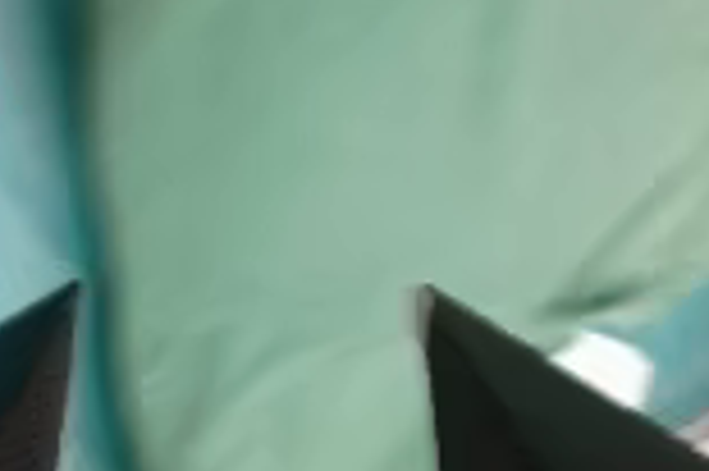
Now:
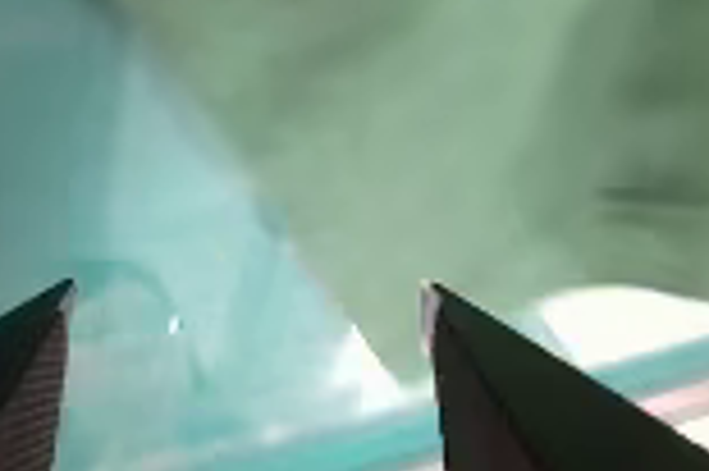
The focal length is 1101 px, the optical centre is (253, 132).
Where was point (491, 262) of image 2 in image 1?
out of view
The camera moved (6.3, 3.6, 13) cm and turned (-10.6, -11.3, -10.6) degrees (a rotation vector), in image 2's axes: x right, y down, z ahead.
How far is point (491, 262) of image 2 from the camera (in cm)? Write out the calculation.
Match in image 1: out of view, so can't triangulate
Estimated depth ~ 30.3 cm
